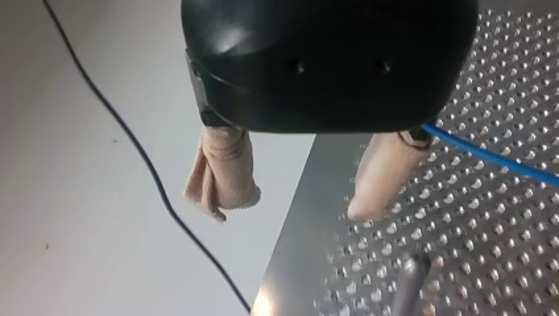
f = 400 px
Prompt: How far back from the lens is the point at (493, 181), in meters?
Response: approximately 0.349 meters

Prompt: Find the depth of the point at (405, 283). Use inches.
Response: approximately 7.3 inches

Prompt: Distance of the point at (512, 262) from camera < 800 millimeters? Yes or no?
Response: yes

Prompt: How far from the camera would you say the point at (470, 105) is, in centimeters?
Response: approximately 39.4 centimeters

